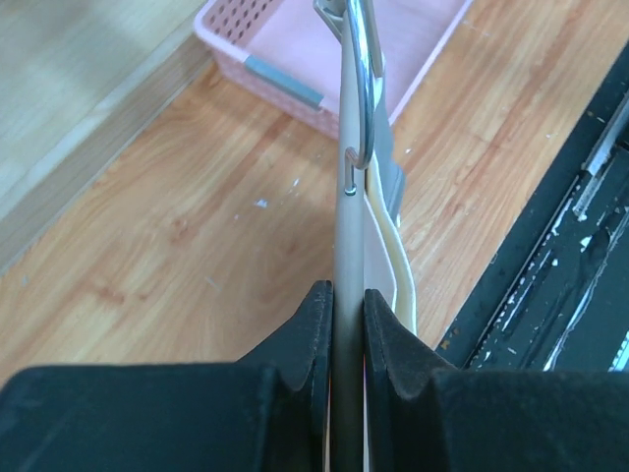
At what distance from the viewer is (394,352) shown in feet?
0.281

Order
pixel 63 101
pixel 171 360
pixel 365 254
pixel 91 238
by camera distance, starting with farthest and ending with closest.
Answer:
pixel 63 101
pixel 91 238
pixel 171 360
pixel 365 254

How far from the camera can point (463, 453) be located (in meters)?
0.029

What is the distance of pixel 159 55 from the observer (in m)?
0.427

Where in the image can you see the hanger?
[351,245]

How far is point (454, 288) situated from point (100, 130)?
372 mm

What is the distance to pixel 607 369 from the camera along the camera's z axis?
0.384m

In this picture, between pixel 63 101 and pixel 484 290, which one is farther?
pixel 63 101

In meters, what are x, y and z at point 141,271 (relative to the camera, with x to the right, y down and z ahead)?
(-0.166, 0.035, 0.424)

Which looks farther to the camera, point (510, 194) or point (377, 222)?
point (510, 194)

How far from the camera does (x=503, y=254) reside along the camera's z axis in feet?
1.395

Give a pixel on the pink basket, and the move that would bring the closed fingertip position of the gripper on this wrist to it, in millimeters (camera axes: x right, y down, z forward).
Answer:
(260, 40), offset (-73, -241, 340)

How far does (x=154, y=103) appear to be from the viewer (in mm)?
454

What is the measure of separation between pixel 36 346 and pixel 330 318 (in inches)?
15.76

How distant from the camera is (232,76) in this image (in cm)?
45.8

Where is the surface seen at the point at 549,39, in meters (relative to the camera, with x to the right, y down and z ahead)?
(0.287, -0.240, 0.491)

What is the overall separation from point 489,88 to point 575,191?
0.152 meters

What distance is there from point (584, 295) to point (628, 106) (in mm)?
239

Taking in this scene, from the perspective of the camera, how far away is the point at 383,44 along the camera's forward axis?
1.598 ft
